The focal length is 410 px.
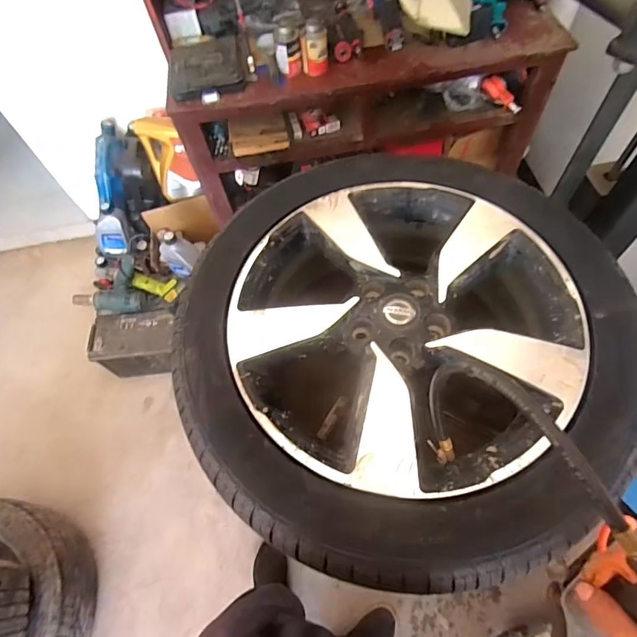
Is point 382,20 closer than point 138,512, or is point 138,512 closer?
point 382,20

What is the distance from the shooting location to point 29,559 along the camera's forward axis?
1.07 metres

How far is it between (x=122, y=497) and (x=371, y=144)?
1.34 meters

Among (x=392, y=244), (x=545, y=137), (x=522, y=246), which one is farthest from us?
(x=545, y=137)

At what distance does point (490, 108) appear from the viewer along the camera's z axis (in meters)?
1.23

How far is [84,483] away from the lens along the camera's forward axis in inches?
52.57

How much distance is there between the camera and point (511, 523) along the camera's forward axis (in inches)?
17.64

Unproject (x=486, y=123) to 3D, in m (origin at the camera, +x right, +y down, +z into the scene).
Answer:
(0.512, -0.595, 1.262)

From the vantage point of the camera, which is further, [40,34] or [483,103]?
[40,34]

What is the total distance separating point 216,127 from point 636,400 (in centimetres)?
119.7

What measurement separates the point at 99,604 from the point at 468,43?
6.110 ft

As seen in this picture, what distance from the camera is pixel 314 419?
0.80m

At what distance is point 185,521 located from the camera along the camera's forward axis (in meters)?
1.31

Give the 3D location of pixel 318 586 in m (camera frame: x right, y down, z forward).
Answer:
(0.001, 0.778, 1.202)

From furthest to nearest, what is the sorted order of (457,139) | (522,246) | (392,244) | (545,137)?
(545,137) > (457,139) > (392,244) > (522,246)

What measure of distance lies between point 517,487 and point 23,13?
6.314 feet

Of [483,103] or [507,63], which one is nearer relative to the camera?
[507,63]

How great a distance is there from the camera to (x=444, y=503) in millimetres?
461

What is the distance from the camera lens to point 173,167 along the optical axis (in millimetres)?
1499

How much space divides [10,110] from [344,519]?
180.2 centimetres

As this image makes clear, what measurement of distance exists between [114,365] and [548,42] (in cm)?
157.8

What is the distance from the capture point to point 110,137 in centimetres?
142.3

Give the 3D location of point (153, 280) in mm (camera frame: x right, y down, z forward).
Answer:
(-580, -132, 1454)
